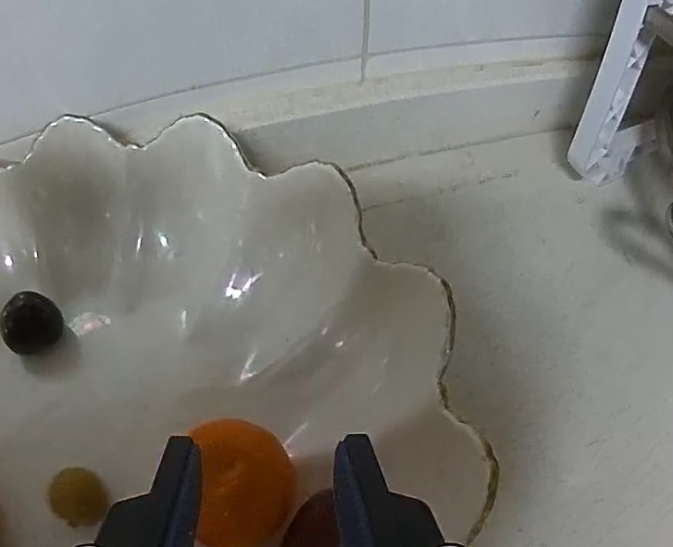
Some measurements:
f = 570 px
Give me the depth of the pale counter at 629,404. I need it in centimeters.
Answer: About 23.8 cm
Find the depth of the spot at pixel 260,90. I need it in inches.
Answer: About 10.7 in
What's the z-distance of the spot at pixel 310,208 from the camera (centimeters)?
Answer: About 21.5 cm
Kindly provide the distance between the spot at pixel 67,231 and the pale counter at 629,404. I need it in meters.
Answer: About 0.271 m
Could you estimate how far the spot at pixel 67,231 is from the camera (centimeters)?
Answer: About 23.7 cm
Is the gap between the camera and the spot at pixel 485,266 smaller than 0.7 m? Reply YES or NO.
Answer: YES
